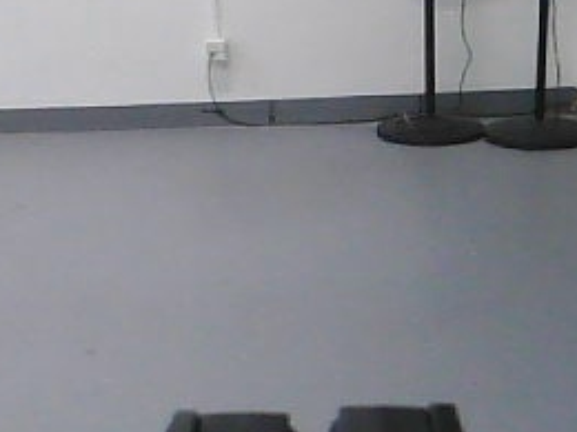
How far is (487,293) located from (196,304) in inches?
27.52

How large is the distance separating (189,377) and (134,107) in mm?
2276

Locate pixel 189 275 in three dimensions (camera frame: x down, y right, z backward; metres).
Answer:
(0.154, -0.253, -2.817)

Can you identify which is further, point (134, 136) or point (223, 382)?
point (134, 136)

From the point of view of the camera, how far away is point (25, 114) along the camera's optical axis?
4.386m

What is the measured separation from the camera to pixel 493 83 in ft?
14.058

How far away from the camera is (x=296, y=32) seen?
13.998ft

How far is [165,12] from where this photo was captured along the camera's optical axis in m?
4.254

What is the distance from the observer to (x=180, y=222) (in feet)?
10.633

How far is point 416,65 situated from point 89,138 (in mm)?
1304

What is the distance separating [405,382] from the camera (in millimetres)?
2210

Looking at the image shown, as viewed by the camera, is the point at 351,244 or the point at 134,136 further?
the point at 134,136

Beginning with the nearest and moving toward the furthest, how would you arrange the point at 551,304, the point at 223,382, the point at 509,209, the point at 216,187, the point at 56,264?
the point at 223,382 < the point at 551,304 < the point at 56,264 < the point at 509,209 < the point at 216,187

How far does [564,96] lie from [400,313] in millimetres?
2067

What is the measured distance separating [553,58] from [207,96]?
1365 mm

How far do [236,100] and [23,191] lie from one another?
106.0cm

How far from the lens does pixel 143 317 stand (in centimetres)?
257.6

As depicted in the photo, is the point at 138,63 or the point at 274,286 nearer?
the point at 274,286

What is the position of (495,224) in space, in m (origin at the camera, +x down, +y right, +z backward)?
(0.025, 0.588, -3.095)

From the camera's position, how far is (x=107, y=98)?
14.327 feet

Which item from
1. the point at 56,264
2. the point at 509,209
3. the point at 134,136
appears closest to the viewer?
the point at 56,264

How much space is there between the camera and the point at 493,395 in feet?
7.018

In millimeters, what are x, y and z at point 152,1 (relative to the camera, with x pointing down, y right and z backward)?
(-833, -527, -4242)
